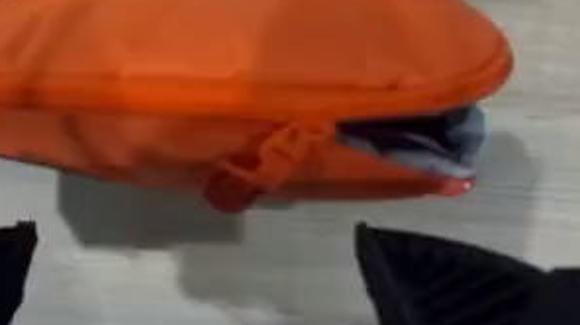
Prompt: Can you tell how far the bag at (179, 38) is from the camera?
A: 99 millimeters B: 50 millimeters C: 196 millimeters
Response: C: 196 millimeters

Prompt: Can you tell how far point (551, 71) is from the camera?
A: 47 millimeters B: 86 millimeters C: 290 millimeters D: 158 millimeters
Response: C: 290 millimeters

Prompt: Can you tell how far point (398, 163) is from the camera?
A: 24 millimeters B: 218 millimeters C: 104 millimeters D: 50 millimeters
Response: B: 218 millimeters

Prompt: Can you tell how far point (461, 53) is from the camera?
A: 213 millimeters B: 50 millimeters C: 103 millimeters D: 24 millimeters
Response: A: 213 millimeters

Prompt: Can you tell how far point (404, 122) is from the camera?
A: 316 millimeters B: 224 millimeters
Response: B: 224 millimeters

Prompt: Can you tell how far point (159, 75) is from the camera?
A: 103 millimeters B: 349 millimeters C: 189 millimeters
Response: C: 189 millimeters

